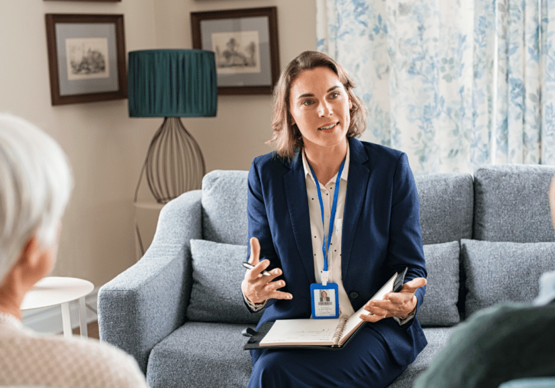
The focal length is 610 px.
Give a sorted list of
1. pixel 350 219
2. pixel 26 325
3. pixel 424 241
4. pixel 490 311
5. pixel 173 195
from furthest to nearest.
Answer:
pixel 173 195 > pixel 26 325 > pixel 424 241 > pixel 350 219 > pixel 490 311

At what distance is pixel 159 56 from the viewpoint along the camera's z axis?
321 centimetres

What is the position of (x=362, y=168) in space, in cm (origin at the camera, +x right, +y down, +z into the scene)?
(28, -8, 198)

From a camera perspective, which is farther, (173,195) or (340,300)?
(173,195)

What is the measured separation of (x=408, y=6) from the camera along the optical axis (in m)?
2.96

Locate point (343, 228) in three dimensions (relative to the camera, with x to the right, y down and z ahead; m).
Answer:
(0.21, 0.11, 1.93)

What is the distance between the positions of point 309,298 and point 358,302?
0.16m

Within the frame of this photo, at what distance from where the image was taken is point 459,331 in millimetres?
753

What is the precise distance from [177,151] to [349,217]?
209 centimetres

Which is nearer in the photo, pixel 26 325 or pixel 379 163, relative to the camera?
pixel 379 163

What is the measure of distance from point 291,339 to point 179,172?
226cm

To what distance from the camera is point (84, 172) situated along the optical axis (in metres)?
3.50

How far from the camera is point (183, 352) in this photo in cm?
209

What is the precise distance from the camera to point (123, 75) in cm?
363

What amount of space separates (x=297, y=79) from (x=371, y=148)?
1.11 ft

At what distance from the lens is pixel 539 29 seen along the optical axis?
8.95ft

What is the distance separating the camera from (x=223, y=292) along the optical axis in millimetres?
2332

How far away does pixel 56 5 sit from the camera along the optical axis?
10.8 feet

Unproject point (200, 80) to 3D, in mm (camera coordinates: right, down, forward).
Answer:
(-419, -615, 3281)

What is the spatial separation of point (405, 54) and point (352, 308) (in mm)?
1562

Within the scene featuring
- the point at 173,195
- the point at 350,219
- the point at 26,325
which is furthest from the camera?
the point at 173,195

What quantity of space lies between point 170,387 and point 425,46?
6.51 feet
